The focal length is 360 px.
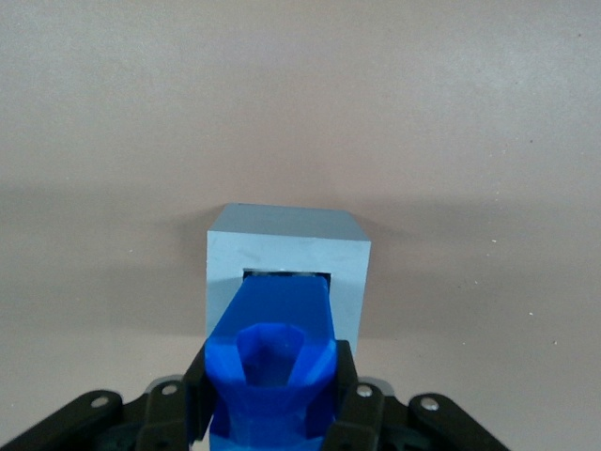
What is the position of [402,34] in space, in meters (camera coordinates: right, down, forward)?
(0.068, -0.134, 0.250)

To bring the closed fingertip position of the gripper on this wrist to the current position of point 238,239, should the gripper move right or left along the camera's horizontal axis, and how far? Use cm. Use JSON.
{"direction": "left", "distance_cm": 2.6}

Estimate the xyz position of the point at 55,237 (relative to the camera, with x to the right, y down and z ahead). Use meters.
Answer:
(-0.186, 0.008, 0.269)

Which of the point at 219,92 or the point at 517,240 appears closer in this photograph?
the point at 219,92

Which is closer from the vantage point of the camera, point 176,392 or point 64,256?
point 176,392

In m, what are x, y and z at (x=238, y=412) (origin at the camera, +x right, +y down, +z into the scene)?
(-0.022, 0.063, 0.122)

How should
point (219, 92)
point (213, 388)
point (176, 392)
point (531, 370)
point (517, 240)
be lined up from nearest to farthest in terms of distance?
point (176, 392), point (213, 388), point (219, 92), point (517, 240), point (531, 370)

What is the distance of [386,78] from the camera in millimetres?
257

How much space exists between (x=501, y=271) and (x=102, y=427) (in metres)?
0.30

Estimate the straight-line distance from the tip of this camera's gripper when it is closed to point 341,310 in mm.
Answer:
65

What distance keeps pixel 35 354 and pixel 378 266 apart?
288 millimetres

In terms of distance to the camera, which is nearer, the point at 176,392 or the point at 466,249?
the point at 176,392

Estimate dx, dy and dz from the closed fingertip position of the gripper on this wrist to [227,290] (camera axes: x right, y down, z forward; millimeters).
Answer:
(-33, -17, 47)

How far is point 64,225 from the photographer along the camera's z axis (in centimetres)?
26.7

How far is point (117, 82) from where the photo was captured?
0.24 meters

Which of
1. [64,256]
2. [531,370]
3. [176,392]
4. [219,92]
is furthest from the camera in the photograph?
[531,370]

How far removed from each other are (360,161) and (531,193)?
0.464ft

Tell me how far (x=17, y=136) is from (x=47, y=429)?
0.24 metres

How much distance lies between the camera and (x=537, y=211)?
0.952 ft

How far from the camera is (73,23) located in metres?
0.23

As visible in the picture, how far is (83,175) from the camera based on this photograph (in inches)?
10.20

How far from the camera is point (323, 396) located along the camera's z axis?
0.13m

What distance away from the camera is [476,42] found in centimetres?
25.5

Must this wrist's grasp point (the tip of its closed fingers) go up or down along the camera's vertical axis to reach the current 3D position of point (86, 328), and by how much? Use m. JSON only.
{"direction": "down", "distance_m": 0.029}

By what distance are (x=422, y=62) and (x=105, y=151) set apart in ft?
0.77

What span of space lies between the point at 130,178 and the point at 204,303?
0.11 m

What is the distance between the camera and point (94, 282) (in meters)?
0.28
